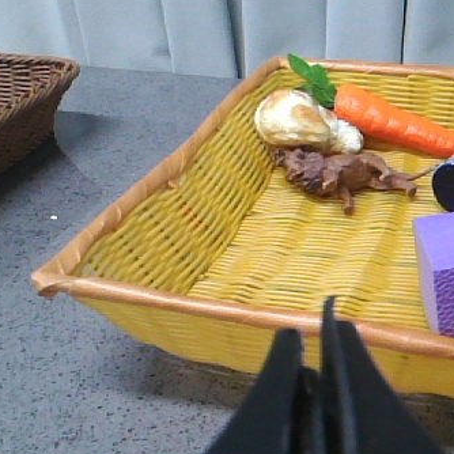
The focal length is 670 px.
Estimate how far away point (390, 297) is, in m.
0.416
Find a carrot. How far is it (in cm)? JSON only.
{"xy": [379, 120], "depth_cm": 58.5}
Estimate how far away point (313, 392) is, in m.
0.096
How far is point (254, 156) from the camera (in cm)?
54.8
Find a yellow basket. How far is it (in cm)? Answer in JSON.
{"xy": [214, 256], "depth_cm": 45.2}
